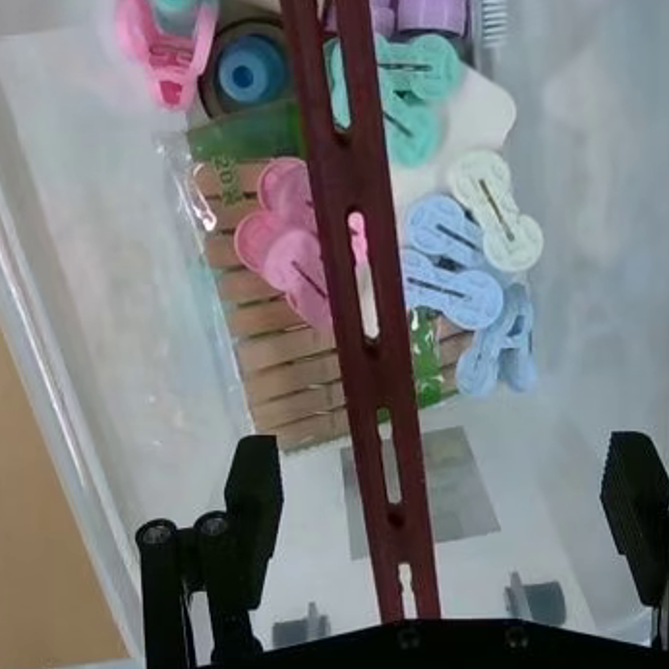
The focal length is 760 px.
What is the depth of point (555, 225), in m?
0.340
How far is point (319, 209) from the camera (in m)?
0.174
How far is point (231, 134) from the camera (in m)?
0.303
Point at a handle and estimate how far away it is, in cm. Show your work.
Position in the image: (350, 205)
Edges: (326, 271), (398, 259)
Size in the image = √((398 - 326)² + (271 - 259)²) = 73 px
Actual size ≈ 1.7 cm
Depth = focal length × actual size / size in the image = 760 × 1.7 / 73 = 17.7 cm
